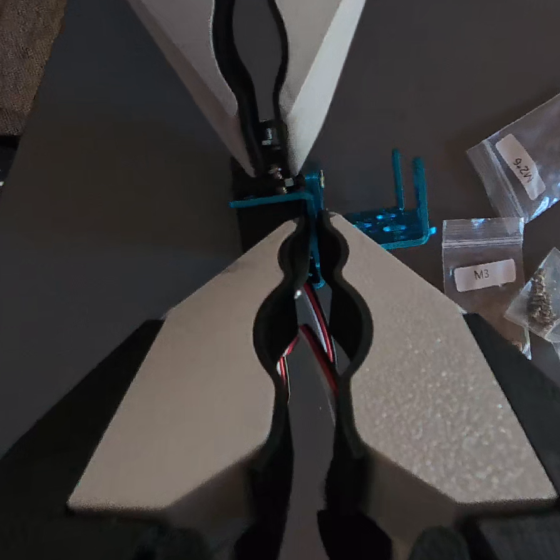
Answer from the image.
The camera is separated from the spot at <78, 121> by nineteen centimetres.
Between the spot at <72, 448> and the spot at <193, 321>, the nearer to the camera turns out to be the spot at <72, 448>.
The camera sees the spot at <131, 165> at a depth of twenty centimetres.
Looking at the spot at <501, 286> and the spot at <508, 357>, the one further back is the spot at <501, 286>.
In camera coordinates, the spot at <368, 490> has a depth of seven centimetres.
